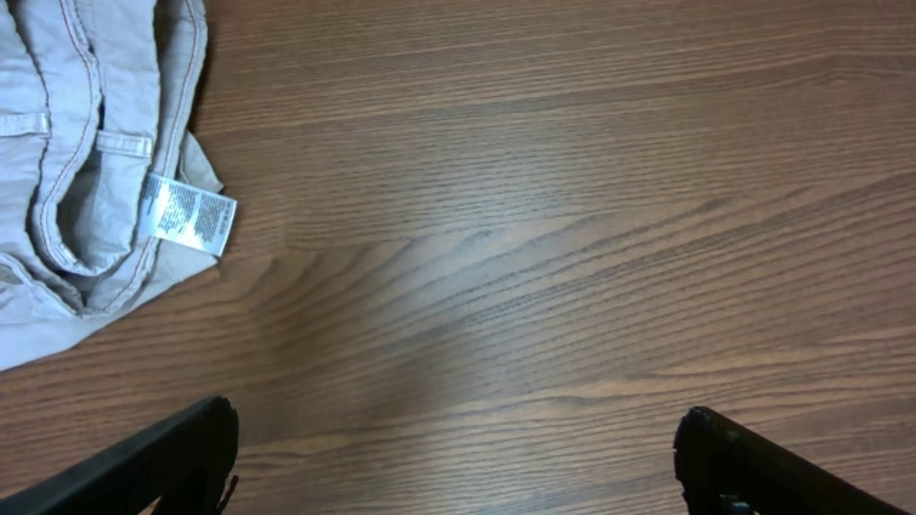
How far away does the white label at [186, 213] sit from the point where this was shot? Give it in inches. 11.2 in
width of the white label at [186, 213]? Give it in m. 0.036 m
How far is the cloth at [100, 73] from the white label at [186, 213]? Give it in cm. 9.2 cm
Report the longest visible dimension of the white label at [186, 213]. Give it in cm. 5.5 cm
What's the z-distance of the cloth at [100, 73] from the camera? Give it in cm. 26.8 cm
